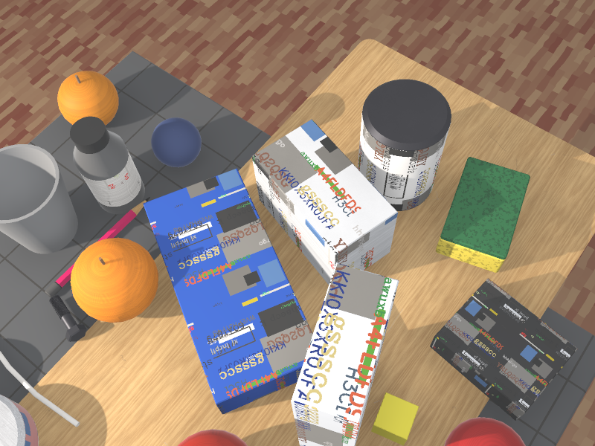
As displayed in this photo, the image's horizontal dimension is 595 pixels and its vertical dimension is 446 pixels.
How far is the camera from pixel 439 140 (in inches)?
21.05

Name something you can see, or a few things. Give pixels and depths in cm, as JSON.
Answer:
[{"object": "can", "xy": [403, 140], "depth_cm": 53.0}, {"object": "cube", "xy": [395, 418], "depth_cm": 50.8}]

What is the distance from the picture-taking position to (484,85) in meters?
1.670

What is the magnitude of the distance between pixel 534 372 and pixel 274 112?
122.7 centimetres

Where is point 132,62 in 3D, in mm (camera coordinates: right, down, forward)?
(-183, -178, 726)

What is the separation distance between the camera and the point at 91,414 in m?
0.546

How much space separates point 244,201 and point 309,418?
0.810ft

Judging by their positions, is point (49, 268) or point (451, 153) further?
point (451, 153)

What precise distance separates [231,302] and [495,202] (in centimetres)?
25.0

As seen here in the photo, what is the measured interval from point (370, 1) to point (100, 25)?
29.61 inches

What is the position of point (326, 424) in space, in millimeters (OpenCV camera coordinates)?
(18, 121, 393)

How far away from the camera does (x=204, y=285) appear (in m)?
0.555

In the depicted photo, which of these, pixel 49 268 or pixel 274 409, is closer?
pixel 274 409

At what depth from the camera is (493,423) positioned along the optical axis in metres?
0.483

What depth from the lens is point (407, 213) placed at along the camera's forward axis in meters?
0.623

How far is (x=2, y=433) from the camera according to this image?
506mm

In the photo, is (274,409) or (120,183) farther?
(120,183)

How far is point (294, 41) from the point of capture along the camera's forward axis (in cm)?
176.2
